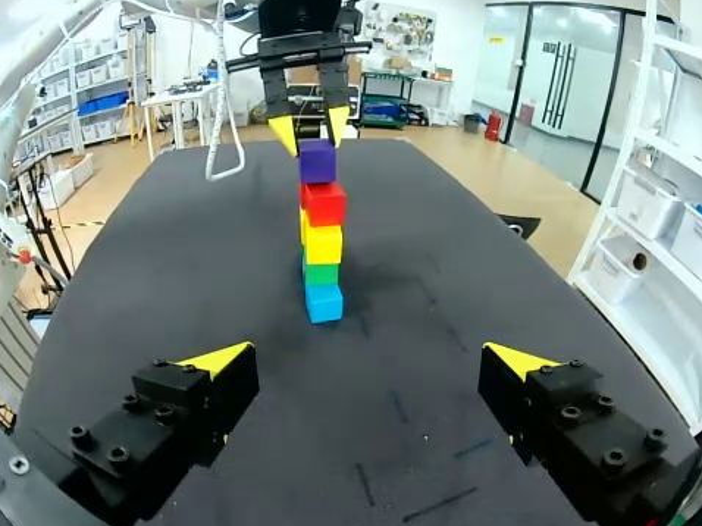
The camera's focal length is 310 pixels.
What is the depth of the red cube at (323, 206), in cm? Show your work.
Real size ≈ 3.5 cm
Opposite edges: (322, 184), (325, 225)
Size in the image = √((325 − 322)² + (225 − 184)²) = 41 px
Depth = focal length × real size ÷ size in the image = 310 × 3.5 ÷ 41 = 26.5 cm
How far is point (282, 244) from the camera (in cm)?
38.5
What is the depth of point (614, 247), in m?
1.203
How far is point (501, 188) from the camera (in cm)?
281.4
